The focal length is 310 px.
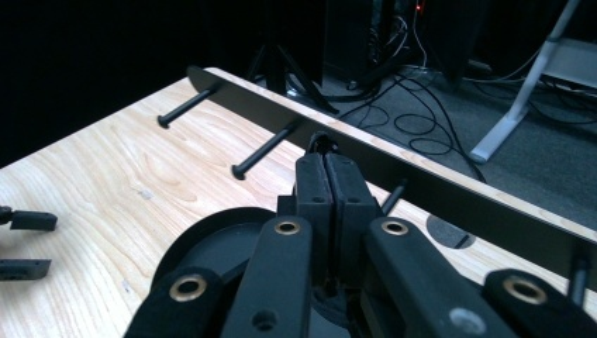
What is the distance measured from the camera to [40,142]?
993 mm

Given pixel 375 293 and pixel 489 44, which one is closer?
pixel 375 293

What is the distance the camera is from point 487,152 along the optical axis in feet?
3.97

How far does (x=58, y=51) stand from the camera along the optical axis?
0.94 meters

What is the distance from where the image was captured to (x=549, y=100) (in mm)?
1463

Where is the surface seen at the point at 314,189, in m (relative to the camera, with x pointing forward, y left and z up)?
(0.088, -0.005, -0.006)

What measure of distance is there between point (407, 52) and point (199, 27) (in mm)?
1100

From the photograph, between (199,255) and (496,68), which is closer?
(199,255)

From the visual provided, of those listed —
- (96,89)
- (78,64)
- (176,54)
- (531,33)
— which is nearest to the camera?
(78,64)

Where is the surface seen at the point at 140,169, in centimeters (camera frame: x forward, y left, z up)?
(43.4, 22.4, -0.1)

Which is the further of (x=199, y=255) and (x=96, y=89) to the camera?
(x=96, y=89)

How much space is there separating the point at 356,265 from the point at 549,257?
0.275ft

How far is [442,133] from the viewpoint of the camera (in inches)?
53.89

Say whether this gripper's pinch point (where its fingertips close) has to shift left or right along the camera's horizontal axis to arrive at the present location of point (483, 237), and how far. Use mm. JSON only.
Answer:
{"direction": "right", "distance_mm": 69}

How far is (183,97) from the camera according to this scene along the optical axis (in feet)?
1.85

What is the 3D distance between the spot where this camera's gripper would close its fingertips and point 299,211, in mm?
33

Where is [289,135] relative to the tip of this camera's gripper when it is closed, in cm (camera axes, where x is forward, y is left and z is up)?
(5.6, 1.4, 2.5)

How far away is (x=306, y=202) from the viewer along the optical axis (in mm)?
82

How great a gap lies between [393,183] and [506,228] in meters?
0.05

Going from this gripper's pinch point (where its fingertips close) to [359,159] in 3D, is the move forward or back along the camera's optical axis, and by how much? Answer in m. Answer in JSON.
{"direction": "forward", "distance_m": 0.031}

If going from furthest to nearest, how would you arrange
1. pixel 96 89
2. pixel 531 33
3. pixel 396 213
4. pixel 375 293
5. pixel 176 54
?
pixel 531 33
pixel 176 54
pixel 96 89
pixel 396 213
pixel 375 293

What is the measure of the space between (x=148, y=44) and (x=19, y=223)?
0.99m

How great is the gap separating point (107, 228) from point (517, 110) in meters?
1.53

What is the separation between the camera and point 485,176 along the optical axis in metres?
1.17

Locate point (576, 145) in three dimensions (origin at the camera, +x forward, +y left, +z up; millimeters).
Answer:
(1239, -1136, 94)

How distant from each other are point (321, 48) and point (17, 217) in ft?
4.46

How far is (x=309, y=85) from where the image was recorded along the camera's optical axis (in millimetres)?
1440
